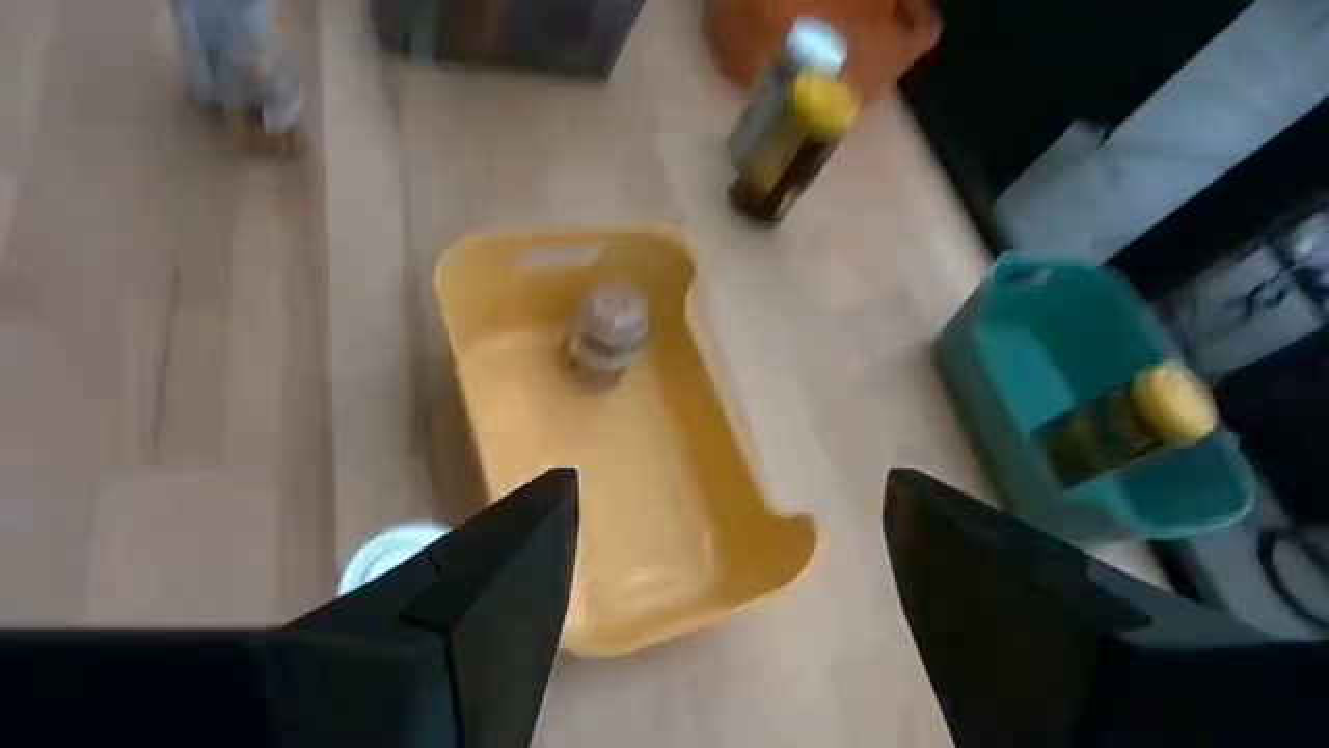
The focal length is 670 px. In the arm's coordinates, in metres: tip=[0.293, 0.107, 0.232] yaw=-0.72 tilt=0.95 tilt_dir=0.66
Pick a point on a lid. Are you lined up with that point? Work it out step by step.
Lid: at (1174, 397)
Going straight down, the gripper lands at: (548, 692)
Offset right in the image ~ 0.345 m
Offset up in the image ~ 0.163 m
Image right, in the arm's axes = (cos(yaw), sin(yaw)) = (cos(-0.72), sin(-0.72)) = (0.752, -0.659)
Image up, in the arm's axes = (-sin(yaw), cos(yaw)) = (0.659, 0.752)
Move = offset right * image right + offset up * image up = 0.345 * (0.752, -0.659) + 0.163 * (0.659, 0.752) = (0.367, -0.105) m
Goal = tip + move = (0.293, 0.107) + (0.367, -0.105) = (0.660, 0.002) m
Distance to move = sqrt(0.367**2 + (-0.105)**2) = 0.382 m
Lined up (within 0.02 m)? 0.382 >= 0.02, so no
